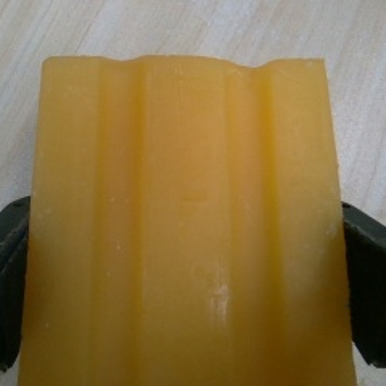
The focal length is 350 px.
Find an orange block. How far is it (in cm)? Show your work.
Pixel: (187, 224)
Edge pixels: (31, 221), (341, 221)
Apparent size = 341 − 31 = 310 px
Actual size ≈ 6.5 cm
Depth = focal length × actual size / apparent size = 350 × 6.5 / 310 = 7.3 cm
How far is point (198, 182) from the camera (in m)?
0.072
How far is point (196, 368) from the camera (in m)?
0.067
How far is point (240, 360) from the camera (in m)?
0.067
